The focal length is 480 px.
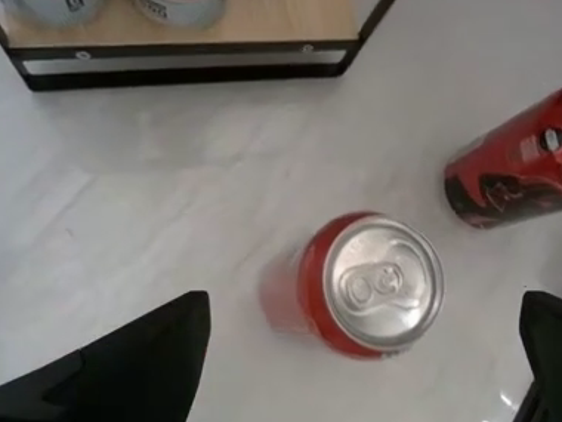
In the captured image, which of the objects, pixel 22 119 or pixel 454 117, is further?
pixel 454 117

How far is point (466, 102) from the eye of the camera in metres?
0.362

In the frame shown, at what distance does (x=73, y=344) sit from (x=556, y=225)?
0.348 m

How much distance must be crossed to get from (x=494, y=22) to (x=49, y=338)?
39.4cm

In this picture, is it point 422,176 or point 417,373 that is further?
point 422,176

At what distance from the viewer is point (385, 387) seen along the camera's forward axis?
0.306m

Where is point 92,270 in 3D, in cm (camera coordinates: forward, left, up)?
(28.4, 10.8, -3.4)

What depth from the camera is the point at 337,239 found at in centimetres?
18.8

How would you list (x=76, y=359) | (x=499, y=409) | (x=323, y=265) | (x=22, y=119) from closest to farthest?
(x=76, y=359)
(x=323, y=265)
(x=22, y=119)
(x=499, y=409)

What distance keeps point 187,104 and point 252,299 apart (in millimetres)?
132

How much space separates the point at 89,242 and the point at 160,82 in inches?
4.29

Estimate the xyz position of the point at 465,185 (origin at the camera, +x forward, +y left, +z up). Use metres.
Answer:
(0.310, -0.123, 0.017)

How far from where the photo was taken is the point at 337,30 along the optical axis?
0.976 feet

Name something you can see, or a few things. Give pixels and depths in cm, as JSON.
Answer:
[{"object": "upright red can", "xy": [374, 285], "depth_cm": 18.7}]

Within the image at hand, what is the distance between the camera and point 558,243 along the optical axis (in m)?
0.355

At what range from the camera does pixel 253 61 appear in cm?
31.1

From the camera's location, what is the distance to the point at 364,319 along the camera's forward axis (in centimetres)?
18.4

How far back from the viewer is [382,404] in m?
0.303
